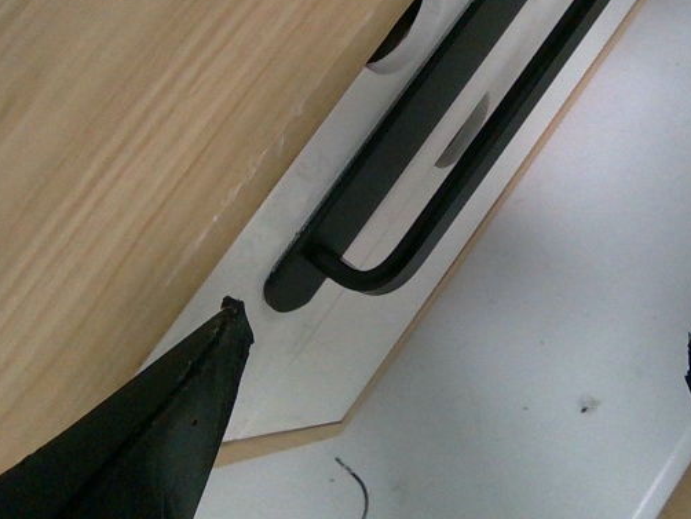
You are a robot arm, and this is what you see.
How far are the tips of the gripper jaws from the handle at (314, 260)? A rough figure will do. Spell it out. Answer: ninety-two millimetres
